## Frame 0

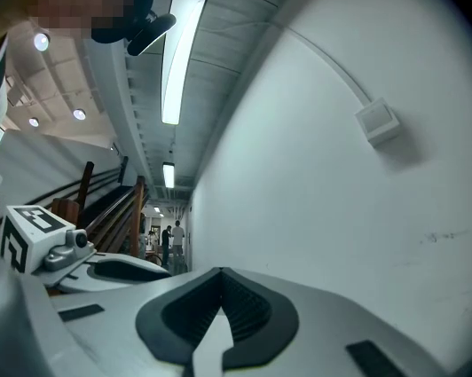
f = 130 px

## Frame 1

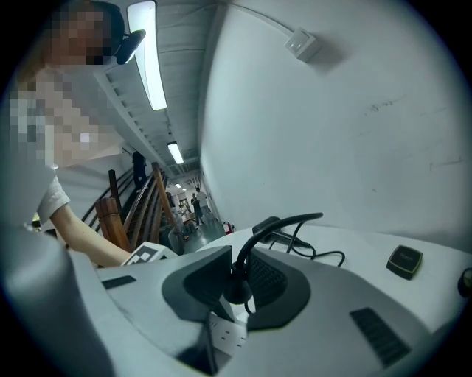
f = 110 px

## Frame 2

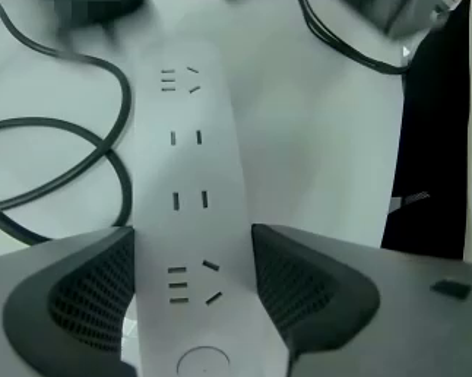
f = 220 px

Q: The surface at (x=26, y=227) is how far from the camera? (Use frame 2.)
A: 0.10 m
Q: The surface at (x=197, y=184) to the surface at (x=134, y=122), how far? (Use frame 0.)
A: 1.59 m
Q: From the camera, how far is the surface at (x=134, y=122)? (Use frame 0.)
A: 1.40 m
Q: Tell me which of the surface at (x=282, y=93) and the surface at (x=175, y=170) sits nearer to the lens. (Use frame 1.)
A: the surface at (x=282, y=93)
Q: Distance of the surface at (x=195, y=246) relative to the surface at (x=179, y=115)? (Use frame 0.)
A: 2.07 m
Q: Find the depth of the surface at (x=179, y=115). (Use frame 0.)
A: 1.16 m
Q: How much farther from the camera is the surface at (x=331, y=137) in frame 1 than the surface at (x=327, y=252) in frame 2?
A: 0.17 m
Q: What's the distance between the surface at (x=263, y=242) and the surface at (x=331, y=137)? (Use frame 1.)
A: 0.42 m
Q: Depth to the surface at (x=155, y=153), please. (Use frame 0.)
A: 2.17 m
